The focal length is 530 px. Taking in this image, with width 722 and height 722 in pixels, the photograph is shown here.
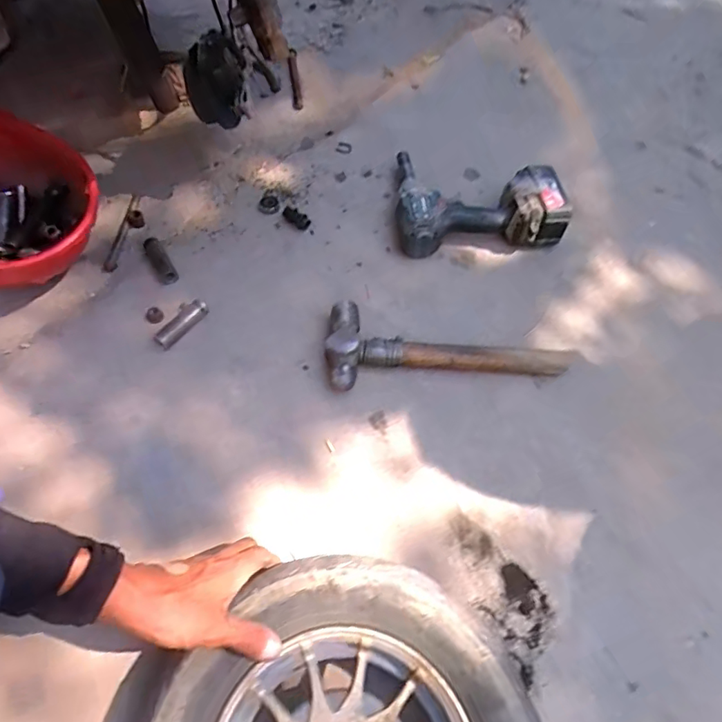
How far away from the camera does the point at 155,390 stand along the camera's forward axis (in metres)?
0.637

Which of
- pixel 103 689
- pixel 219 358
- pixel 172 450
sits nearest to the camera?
pixel 103 689

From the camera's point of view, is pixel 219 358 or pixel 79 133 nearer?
pixel 219 358

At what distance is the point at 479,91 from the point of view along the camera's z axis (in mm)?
970

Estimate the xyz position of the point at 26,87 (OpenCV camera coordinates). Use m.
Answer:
(-0.531, -0.435, 0.801)

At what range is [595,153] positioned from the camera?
930 millimetres

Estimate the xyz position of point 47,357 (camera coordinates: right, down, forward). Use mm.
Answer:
(-390, -5, 644)

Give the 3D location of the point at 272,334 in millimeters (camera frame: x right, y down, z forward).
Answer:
(-117, -35, 695)

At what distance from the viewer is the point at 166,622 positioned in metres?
0.417

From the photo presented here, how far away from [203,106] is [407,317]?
1.346 ft

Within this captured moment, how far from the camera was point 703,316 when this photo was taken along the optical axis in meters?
0.754

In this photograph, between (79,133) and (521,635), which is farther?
(79,133)

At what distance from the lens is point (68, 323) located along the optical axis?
66.9 cm

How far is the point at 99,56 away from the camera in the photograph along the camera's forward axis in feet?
2.420

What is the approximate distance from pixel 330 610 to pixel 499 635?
18.5 centimetres

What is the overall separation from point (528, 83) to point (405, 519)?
85.4 centimetres

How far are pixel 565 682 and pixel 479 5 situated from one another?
1224 mm

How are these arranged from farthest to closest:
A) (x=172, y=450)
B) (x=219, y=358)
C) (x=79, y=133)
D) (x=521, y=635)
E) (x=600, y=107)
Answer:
(x=600, y=107) → (x=79, y=133) → (x=219, y=358) → (x=172, y=450) → (x=521, y=635)

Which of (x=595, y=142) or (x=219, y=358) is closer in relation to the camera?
(x=219, y=358)

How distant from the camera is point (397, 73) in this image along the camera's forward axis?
3.217ft

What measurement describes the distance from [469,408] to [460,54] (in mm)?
767

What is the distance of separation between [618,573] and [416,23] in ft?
3.588

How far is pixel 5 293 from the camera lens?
0.676 m
